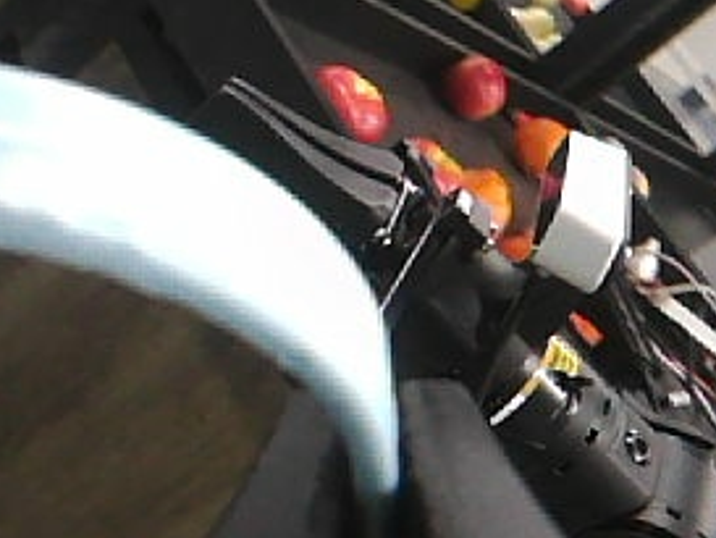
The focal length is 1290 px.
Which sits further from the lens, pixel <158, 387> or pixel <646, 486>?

pixel <158, 387>

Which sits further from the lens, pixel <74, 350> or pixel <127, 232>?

pixel <74, 350>

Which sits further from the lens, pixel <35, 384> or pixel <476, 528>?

pixel <35, 384>

